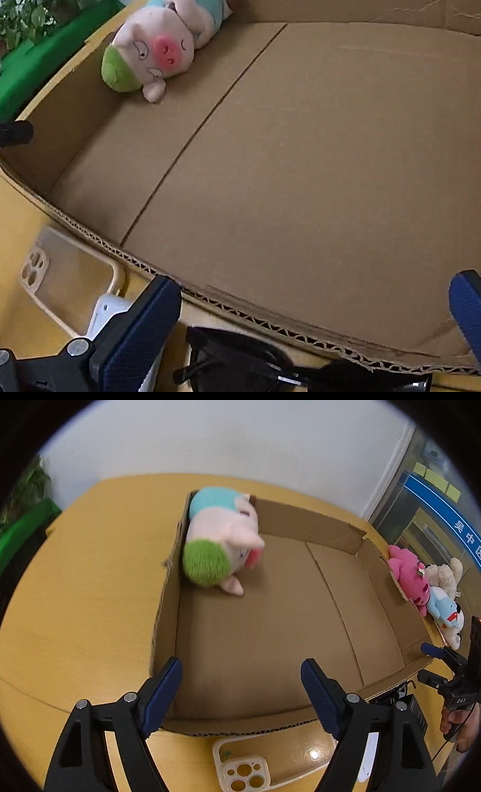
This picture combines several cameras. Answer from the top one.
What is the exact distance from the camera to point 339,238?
0.615ft

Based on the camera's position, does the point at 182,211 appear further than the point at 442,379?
Yes

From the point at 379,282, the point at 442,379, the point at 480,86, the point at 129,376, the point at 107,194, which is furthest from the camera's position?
the point at 107,194

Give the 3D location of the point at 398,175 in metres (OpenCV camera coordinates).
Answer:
(0.103, -0.013, 0.196)

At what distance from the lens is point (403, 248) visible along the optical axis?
169mm

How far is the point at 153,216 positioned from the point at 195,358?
0.118 m

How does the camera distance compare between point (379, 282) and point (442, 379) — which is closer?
point (442, 379)

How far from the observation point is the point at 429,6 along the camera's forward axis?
0.245 meters

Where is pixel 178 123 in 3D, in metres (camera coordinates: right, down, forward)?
(-0.063, -0.069, 0.312)

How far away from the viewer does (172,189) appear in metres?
0.263

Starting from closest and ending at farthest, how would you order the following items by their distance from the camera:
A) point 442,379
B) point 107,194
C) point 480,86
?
1. point 442,379
2. point 480,86
3. point 107,194

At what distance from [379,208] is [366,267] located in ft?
0.132

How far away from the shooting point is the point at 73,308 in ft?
0.788

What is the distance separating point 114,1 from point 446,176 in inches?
52.58

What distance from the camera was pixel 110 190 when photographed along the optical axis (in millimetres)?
292

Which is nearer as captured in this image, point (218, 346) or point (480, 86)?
point (218, 346)

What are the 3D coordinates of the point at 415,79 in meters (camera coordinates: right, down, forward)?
(0.148, -0.101, 0.239)

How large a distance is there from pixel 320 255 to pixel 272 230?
3.6 cm

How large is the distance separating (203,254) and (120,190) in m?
0.118

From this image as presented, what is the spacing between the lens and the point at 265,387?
0.149 metres

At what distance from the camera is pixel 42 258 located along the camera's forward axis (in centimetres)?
28.5

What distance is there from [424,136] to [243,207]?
141 millimetres

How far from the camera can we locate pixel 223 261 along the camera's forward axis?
20.8cm
